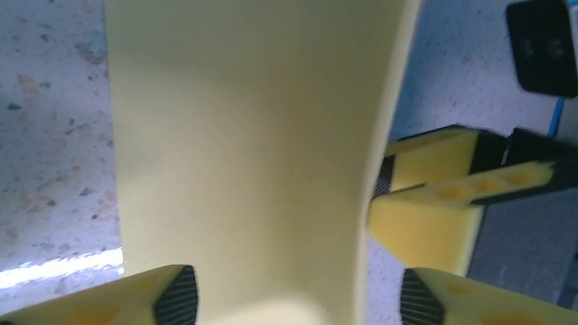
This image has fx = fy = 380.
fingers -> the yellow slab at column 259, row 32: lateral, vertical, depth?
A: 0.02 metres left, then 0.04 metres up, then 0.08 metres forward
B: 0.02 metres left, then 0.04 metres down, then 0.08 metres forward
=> A
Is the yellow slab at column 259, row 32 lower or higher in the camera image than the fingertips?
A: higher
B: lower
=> A
